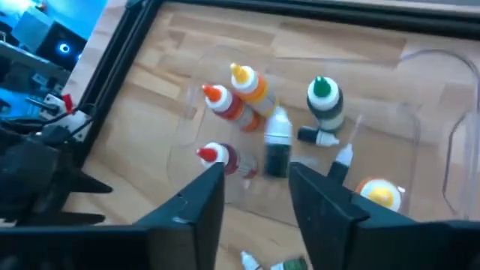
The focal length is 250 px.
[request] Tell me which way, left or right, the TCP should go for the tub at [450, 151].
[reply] right
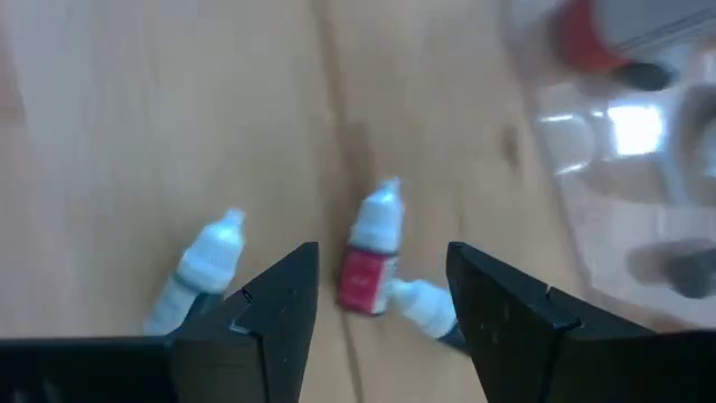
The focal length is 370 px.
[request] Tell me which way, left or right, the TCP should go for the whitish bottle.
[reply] left
